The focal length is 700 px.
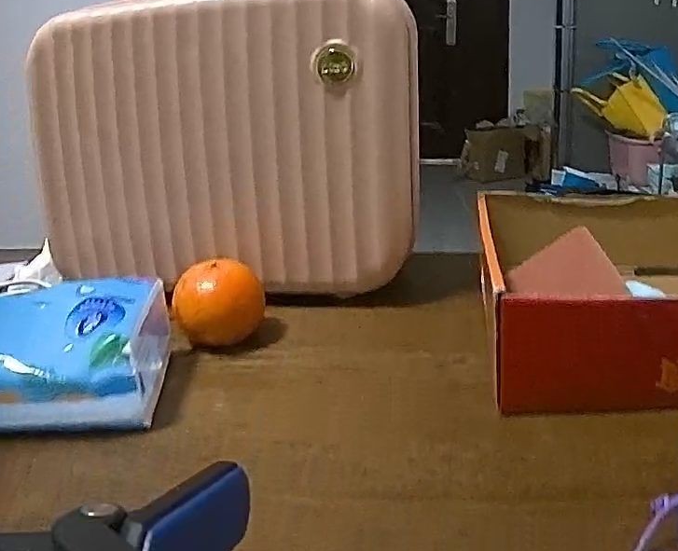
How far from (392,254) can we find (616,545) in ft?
0.936

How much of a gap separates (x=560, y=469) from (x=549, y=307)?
0.079 m

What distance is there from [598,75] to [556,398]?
2.513 m

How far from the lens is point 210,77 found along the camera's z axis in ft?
1.544

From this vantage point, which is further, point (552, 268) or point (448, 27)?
point (448, 27)

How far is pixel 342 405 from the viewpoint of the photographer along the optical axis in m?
0.384

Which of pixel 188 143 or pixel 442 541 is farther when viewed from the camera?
pixel 188 143

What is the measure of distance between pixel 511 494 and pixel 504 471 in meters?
0.018

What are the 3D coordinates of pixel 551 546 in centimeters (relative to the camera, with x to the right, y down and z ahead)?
(8.4, 11.1, 26.0)

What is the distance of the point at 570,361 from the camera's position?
0.339m

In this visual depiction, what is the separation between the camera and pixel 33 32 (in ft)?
8.816

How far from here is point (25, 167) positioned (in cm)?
290.8

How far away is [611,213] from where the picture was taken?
52.7cm

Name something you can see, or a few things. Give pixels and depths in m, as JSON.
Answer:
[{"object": "pink case", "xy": [226, 140], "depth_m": 0.484}]

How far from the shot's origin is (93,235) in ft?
1.732

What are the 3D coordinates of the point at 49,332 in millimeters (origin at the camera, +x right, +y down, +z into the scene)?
(-165, 30, 370)

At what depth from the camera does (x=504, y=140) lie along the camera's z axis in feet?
13.299

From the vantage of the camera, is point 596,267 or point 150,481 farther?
point 596,267
